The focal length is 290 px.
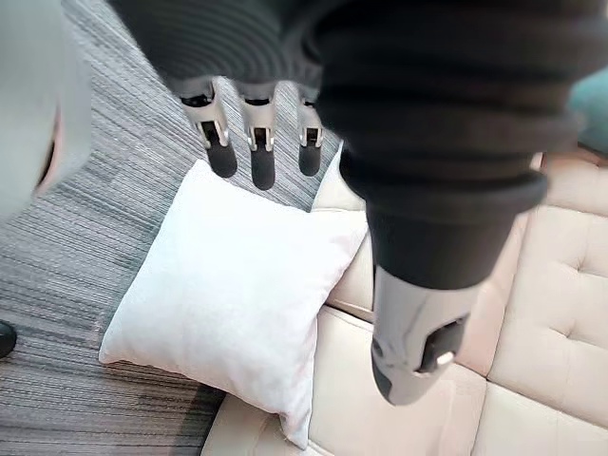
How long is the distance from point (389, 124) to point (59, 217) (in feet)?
2.015

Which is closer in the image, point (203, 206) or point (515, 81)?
point (515, 81)

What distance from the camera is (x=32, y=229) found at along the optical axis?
464 millimetres

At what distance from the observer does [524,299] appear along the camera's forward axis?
2.706 feet

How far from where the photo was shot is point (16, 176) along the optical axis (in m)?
0.156

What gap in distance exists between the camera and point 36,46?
0.139 meters

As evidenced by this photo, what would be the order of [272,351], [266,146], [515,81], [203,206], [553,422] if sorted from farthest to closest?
[553,422] → [203,206] → [272,351] → [266,146] → [515,81]

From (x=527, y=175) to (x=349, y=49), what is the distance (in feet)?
0.134

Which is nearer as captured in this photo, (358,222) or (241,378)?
(241,378)

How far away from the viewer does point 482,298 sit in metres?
0.642

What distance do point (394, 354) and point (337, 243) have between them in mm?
422

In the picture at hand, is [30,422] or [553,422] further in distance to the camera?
[553,422]

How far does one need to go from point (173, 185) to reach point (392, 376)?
61.0cm

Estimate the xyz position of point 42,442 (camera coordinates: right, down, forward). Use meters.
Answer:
(-0.462, 0.355, 0.483)

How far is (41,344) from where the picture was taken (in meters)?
0.478

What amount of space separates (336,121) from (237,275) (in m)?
0.445

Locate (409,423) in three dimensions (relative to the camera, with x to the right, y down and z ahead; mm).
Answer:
(169, 319, 490)

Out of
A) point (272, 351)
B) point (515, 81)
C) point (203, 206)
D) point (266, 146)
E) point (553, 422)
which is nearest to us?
point (515, 81)

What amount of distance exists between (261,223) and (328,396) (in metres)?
0.313

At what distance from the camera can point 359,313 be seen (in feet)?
1.652

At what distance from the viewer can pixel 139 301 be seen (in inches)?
19.74

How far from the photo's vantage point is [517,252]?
30.97 inches

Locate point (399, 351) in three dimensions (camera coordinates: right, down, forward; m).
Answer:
(0.024, 0.031, 0.076)
